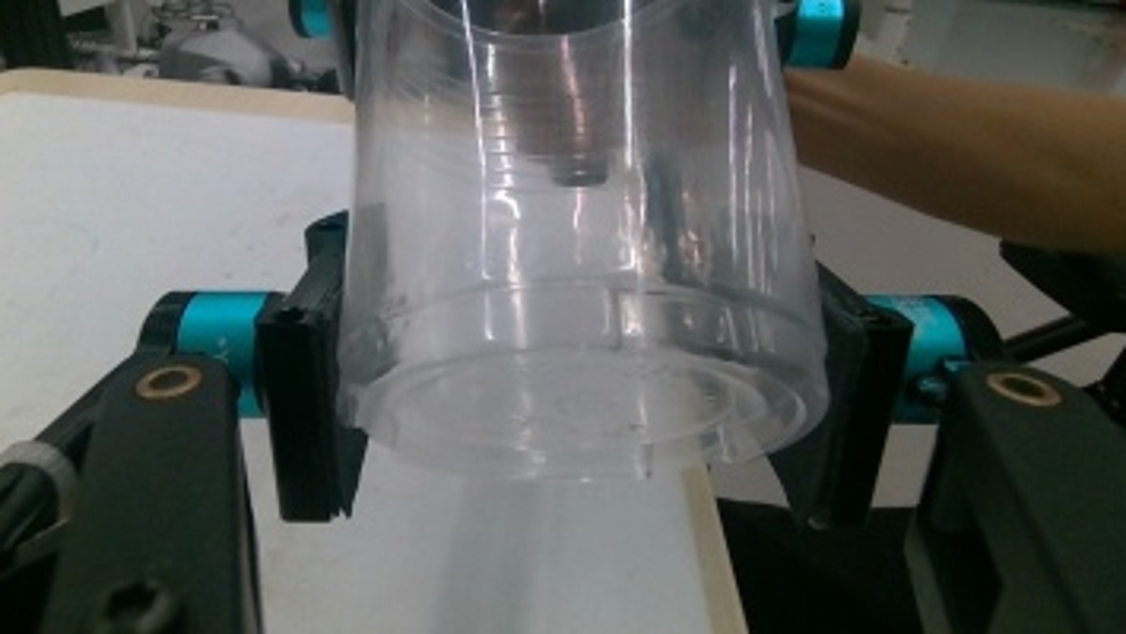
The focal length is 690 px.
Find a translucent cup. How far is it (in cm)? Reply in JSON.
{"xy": [585, 337], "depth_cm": 7.2}
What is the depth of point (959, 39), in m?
3.788
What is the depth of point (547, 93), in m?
0.080
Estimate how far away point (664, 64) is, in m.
0.081
